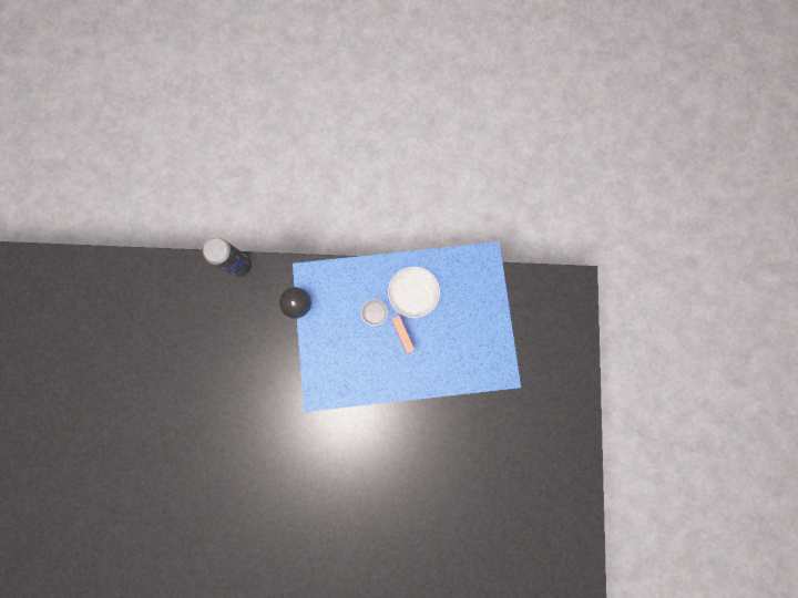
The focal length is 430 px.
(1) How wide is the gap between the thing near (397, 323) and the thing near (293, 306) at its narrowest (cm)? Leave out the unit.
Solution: 17.2
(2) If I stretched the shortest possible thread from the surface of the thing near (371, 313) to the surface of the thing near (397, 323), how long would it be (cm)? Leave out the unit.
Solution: 1.2
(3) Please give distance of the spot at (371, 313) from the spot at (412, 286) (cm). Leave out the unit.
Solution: 10.8
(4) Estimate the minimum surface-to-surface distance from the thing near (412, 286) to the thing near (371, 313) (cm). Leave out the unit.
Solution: 1.2
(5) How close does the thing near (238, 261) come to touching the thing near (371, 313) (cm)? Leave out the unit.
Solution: 26.2
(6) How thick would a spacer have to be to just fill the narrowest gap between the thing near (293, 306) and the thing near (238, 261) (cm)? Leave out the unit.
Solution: 10.0
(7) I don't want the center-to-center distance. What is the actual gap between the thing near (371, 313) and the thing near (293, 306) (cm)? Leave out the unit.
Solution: 10.5
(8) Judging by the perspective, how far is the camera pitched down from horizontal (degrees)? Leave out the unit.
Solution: 82
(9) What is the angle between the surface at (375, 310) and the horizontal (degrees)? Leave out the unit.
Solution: 1
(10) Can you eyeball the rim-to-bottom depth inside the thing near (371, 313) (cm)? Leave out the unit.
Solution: 1.6
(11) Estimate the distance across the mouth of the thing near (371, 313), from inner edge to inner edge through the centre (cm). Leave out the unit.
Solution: 5.3
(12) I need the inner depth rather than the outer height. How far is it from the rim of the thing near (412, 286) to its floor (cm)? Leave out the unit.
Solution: 1.6
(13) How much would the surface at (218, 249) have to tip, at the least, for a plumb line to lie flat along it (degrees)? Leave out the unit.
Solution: 90
